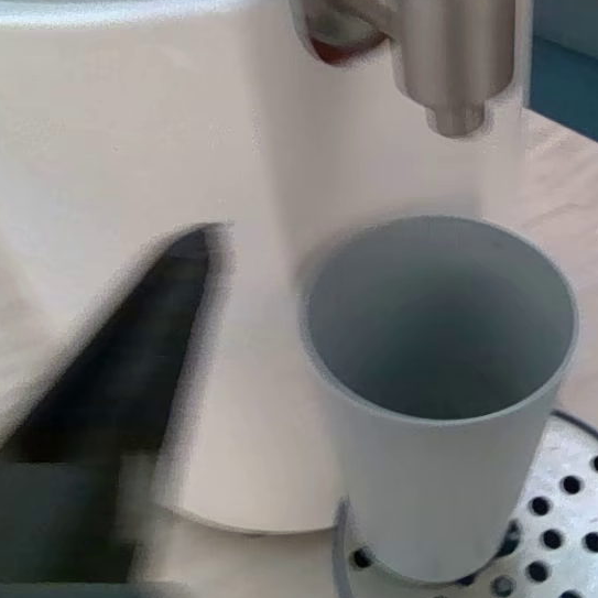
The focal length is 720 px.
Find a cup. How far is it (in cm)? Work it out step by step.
Location: (438, 299)
Edge pixels: (413, 217), (497, 549)
Size in pixels = √((497 − 413)² + (549 − 217)²) = 342 px
Actual size ≈ 12.2 cm
Distance = focal length × actual size / size in pixels = 720 × 12.2 / 342 = 25.7 cm
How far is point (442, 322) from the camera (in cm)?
25.4
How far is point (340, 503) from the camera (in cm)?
30.1
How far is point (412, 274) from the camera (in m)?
0.241
